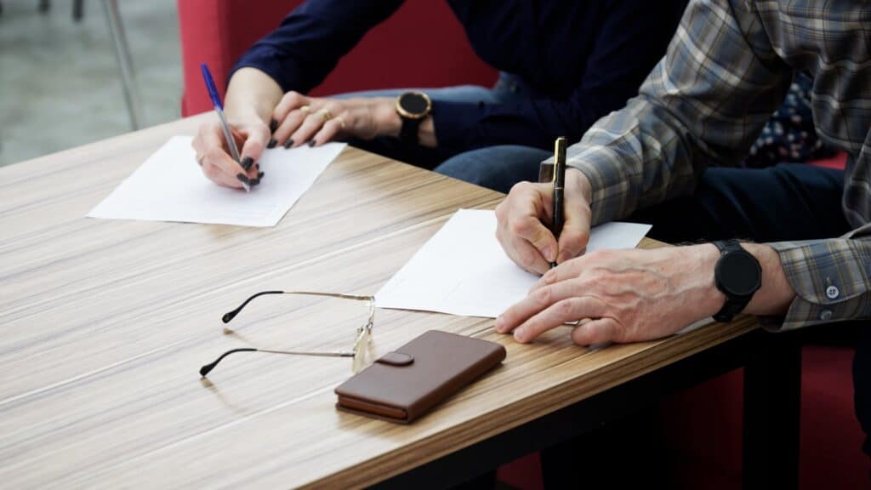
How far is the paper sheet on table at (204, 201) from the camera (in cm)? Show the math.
Endpoints: (88, 215), (344, 144)
Real size ≈ 30.4 cm
Size in the image = √((344 - 88)² + (215 - 144)²) = 266 px
Focal length ≈ 2070 px
Depth = focal length · real size / size in the image = 2070 · 30.4 / 266 = 236.6 cm
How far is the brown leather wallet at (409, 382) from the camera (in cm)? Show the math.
Endpoints: (336, 404), (505, 350)
Real size ≈ 16.2 cm
Size in the image = √((505 - 336)² + (404 - 350)²) = 177 px
Depth = focal length · real size / size in the image = 2070 · 16.2 / 177 = 189.5 cm
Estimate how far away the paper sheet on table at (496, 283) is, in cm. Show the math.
Endpoints: (375, 301), (651, 227)
Real size ≈ 29.0 cm
Size in the image = √((651 - 375)² + (301 - 227)²) = 286 px
Depth = focal length · real size / size in the image = 2070 · 29.0 / 286 = 209.9 cm
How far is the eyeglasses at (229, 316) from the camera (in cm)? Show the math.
Endpoints: (200, 367), (367, 352)
Real size ≈ 15.8 cm
Size in the image = √((367 - 200)² + (367 - 352)²) = 168 px
Depth = focal length · real size / size in the image = 2070 · 15.8 / 168 = 194.7 cm
